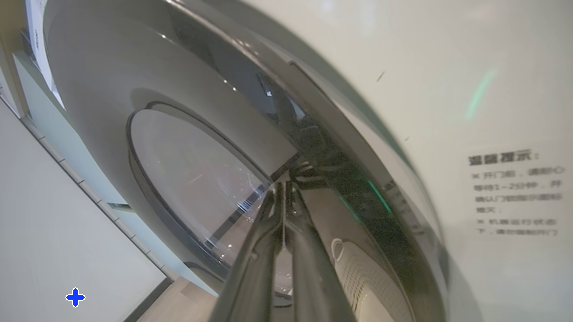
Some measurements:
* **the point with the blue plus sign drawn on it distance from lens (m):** 0.78
